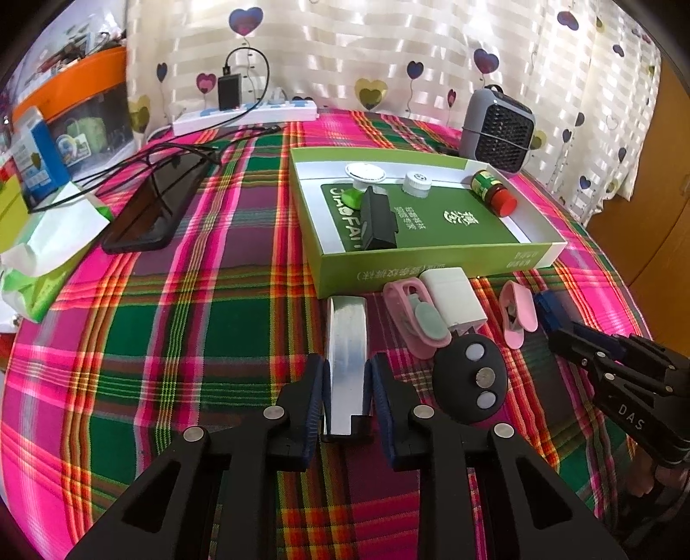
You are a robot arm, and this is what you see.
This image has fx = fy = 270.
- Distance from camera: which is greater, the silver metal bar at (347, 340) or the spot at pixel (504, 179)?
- The spot at pixel (504, 179).
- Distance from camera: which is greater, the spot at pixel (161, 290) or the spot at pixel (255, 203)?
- The spot at pixel (255, 203).
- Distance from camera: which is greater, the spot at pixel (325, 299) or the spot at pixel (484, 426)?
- The spot at pixel (325, 299).
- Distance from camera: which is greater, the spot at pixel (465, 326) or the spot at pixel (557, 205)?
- The spot at pixel (557, 205).
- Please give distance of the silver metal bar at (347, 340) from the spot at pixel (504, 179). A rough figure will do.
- 27 cm.
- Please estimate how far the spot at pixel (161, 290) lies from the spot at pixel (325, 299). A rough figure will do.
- 11 cm.
